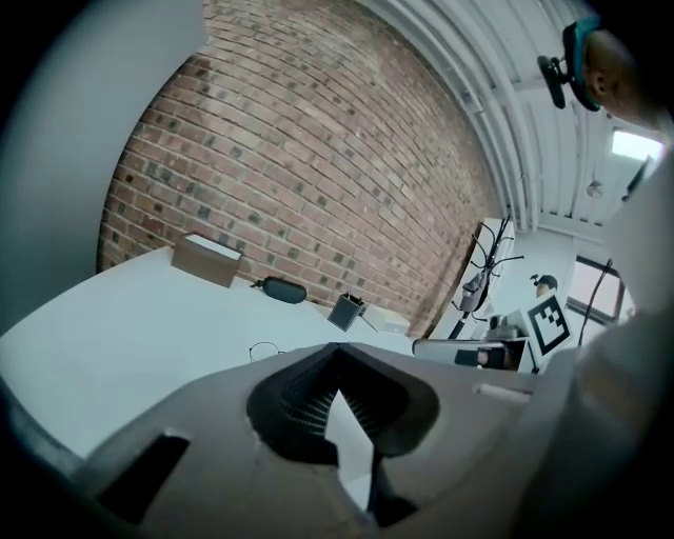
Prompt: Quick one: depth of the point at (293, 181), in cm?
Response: 53.3

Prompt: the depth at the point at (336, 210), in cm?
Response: 63.4

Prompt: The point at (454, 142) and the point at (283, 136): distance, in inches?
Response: 45.5

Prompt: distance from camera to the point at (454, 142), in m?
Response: 0.804

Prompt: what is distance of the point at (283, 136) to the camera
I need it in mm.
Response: 465

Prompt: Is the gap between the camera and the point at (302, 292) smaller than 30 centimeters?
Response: Nope.

